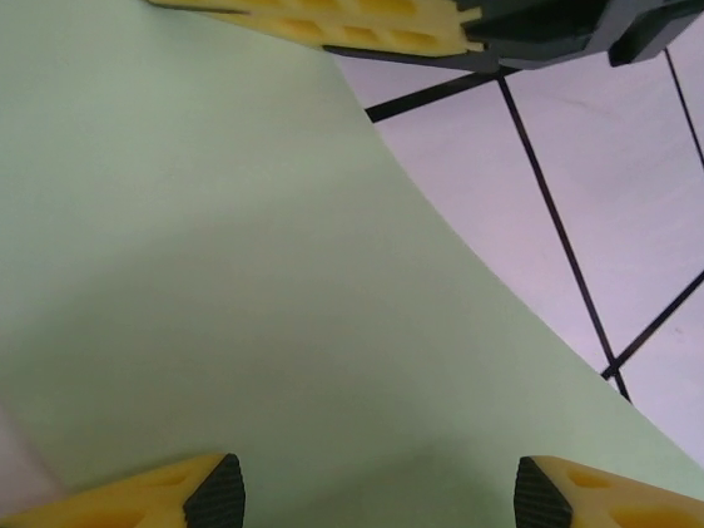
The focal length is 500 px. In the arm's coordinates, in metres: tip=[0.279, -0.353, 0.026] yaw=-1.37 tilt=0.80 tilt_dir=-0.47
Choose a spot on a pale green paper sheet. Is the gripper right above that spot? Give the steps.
Pale green paper sheet: pixel (214, 269)
Where the gripper would land: (336, 462)
Error right in the image ≈ -0.028 m
Error up in the image ≈ 0.040 m
Image right, in the arm's axes = (cos(yaw), sin(yaw)) = (cos(-1.37), sin(-1.37)) = (0.199, -0.980)
Image up, in the arm's axes = (-sin(yaw), cos(yaw)) = (0.980, 0.199)
Move = error right × image right + error up × image up = -0.028 × (0.199, -0.980) + 0.040 × (0.980, 0.199) = (0.034, 0.035) m
Target = tip + move = (0.279, -0.353) + (0.034, 0.035) = (0.313, -0.318) m
Length of the move = √(0.034² + 0.035²) = 0.049 m
Lined up (within 0.02 m)? 0.049 ≥ 0.02, so no
